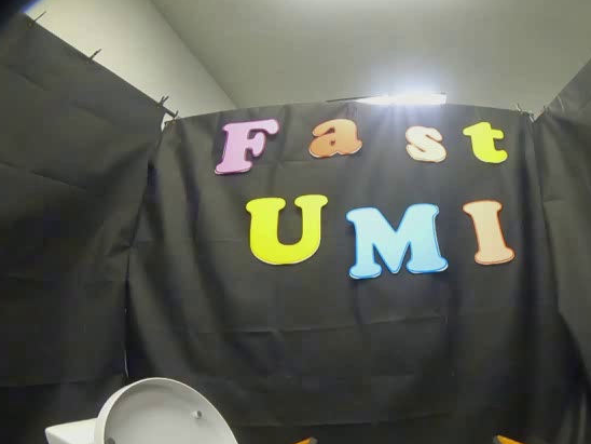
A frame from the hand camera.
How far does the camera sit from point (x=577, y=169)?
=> ~103.0 centimeters
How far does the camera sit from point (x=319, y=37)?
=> ~250.6 centimeters
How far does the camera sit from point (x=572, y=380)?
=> ~81.1 centimeters
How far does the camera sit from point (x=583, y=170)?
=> ~98.7 centimeters
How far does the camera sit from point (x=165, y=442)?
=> ~46.5 centimeters
